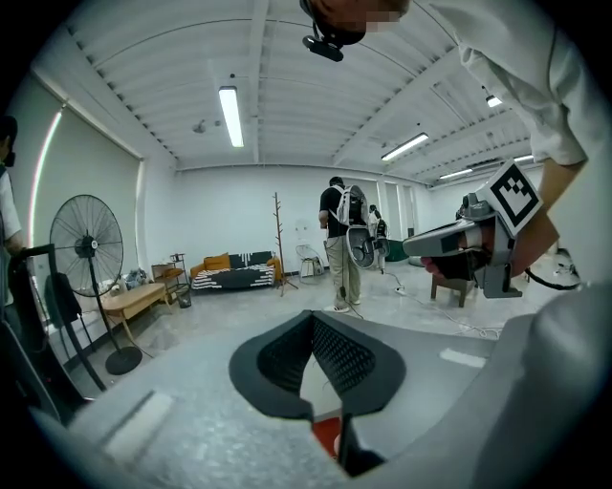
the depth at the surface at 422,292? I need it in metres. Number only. 1.71
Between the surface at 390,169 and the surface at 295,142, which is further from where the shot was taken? surface at 390,169
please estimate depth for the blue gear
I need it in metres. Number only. No blue gear visible.
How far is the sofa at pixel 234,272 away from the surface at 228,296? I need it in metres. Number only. 0.44
